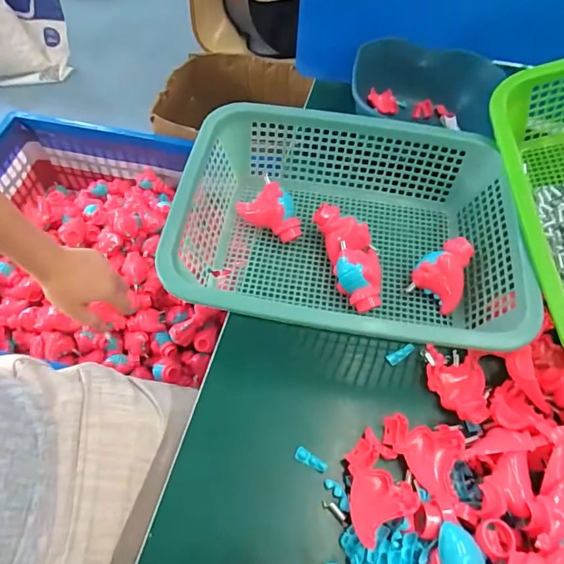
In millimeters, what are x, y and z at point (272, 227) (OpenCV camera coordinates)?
(-11, -63, 486)

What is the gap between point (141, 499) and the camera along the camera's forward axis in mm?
410

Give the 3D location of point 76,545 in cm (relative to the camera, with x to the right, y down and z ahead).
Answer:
(-16.8, 21.5, 34.2)

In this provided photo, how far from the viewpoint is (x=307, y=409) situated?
443 mm

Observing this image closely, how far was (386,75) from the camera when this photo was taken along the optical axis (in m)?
0.62

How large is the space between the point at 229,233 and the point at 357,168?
7.07 inches

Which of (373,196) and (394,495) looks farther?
(373,196)

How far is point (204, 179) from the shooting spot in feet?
1.49

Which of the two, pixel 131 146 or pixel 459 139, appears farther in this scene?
pixel 131 146

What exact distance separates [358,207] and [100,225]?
0.61 m

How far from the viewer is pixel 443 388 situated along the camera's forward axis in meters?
0.41

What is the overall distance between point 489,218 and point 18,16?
1983mm

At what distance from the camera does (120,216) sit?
0.90 metres

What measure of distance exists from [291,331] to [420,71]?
44.8 cm

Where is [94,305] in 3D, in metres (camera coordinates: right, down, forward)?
(-0.246, 0.031, 0.550)

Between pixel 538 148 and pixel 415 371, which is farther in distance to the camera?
pixel 538 148

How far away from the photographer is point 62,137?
105.1cm

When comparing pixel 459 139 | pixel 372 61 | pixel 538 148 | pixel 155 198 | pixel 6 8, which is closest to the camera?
pixel 459 139

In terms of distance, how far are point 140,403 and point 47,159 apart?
0.94 meters

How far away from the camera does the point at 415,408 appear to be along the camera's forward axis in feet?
1.38

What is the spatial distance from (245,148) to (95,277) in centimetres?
23.9

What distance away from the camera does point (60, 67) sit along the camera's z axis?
1.72 m

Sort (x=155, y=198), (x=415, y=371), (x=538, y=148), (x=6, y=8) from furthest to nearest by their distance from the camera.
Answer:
(x=6, y=8), (x=155, y=198), (x=538, y=148), (x=415, y=371)
